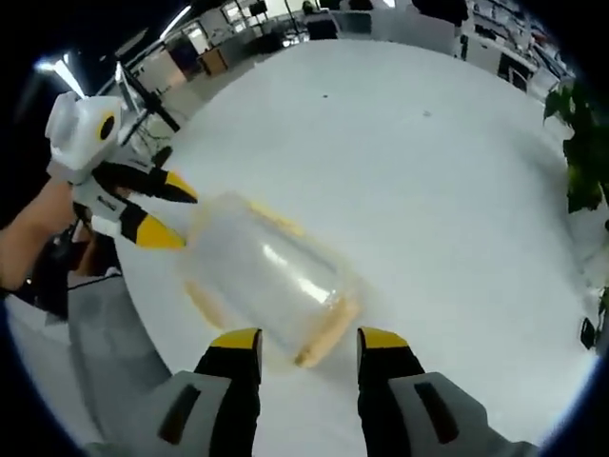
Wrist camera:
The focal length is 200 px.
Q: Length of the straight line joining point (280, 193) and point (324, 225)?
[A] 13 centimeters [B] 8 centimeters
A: B
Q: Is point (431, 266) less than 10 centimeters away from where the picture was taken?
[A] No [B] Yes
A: A
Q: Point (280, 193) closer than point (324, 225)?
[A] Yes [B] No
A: B
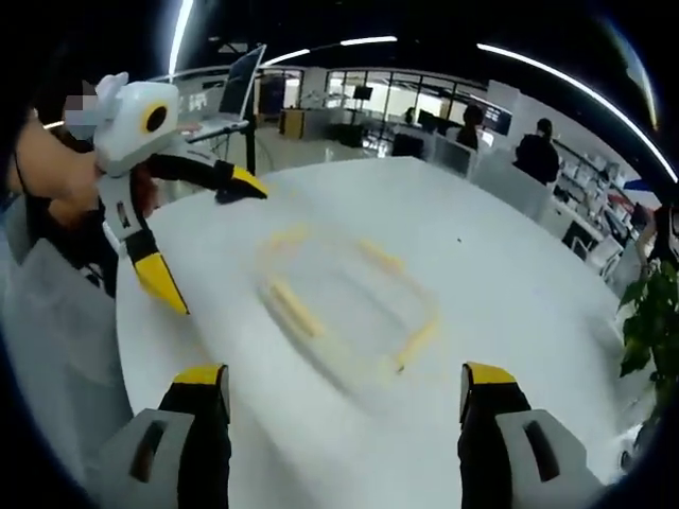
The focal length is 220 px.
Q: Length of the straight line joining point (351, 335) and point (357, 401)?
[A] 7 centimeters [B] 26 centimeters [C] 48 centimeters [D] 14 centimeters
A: A
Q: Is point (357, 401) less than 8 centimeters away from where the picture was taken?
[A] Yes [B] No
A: B
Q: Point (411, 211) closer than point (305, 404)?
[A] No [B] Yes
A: A
